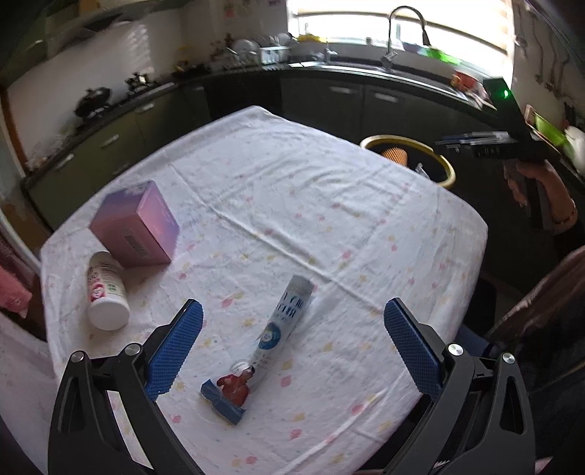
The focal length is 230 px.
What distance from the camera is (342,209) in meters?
0.264

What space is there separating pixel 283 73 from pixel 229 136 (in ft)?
2.142

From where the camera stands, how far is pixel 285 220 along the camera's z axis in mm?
257

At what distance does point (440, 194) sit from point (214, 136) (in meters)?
0.449

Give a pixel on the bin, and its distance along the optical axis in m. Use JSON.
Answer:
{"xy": [448, 171], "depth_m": 0.411}

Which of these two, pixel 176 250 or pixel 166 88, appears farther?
pixel 166 88

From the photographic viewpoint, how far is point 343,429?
116 mm

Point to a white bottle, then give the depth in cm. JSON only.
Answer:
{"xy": [106, 292], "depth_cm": 15.4}

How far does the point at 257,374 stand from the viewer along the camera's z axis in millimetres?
132

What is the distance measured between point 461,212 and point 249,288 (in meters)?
0.301

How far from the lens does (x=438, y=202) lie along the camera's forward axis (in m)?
0.268

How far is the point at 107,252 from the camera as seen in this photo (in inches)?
7.76

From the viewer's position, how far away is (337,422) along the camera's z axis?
0.122 m

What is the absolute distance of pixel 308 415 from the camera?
128 mm

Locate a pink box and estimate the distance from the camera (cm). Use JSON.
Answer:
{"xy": [135, 223], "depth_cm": 17.4}

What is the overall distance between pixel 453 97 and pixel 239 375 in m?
0.930

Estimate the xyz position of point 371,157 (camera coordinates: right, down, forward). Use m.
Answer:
(0.138, -0.143, 0.348)

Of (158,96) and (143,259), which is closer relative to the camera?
(143,259)

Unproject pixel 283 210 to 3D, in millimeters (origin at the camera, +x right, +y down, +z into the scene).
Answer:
(-8, -37, 269)

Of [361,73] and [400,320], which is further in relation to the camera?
[361,73]
